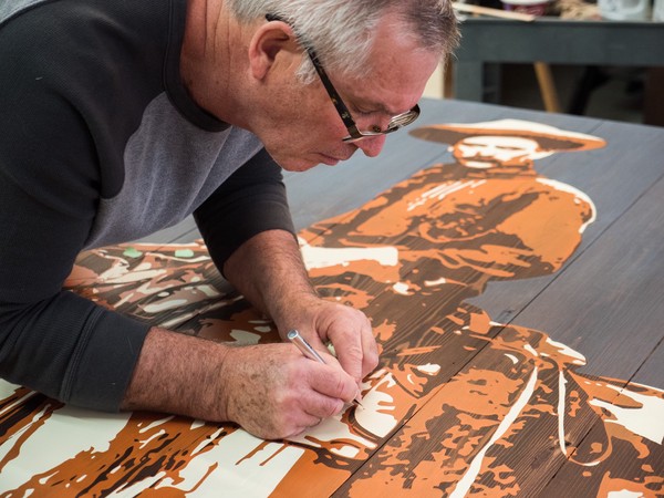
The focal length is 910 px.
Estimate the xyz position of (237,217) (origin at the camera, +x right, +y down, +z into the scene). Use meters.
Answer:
(-0.17, -0.06, 1.62)

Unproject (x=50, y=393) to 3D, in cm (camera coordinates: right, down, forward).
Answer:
(-39, 20, 125)

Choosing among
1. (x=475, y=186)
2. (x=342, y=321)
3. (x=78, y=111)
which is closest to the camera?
(x=78, y=111)

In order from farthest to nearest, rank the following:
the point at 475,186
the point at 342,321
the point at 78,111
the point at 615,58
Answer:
the point at 615,58, the point at 475,186, the point at 342,321, the point at 78,111

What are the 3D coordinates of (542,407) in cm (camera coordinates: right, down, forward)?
(29, 22, 127)

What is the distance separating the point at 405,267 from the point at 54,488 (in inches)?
29.4

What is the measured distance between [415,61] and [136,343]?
0.53 m

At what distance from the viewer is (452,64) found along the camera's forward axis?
12.5ft

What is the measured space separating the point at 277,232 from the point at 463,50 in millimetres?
1717

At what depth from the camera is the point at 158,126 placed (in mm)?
1325

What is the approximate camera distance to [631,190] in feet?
6.23

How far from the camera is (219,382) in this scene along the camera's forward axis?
1.25 m

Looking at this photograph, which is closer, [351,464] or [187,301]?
[351,464]

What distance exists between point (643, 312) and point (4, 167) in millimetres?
999

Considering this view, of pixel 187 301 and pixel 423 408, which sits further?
pixel 187 301

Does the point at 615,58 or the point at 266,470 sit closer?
the point at 266,470

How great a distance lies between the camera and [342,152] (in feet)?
4.31

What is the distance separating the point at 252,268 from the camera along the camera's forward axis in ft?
5.08

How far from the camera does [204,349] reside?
128 centimetres

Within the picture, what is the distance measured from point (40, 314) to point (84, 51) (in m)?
0.36

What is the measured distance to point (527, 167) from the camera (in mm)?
2016

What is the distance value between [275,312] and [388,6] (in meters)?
0.55

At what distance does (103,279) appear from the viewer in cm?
163
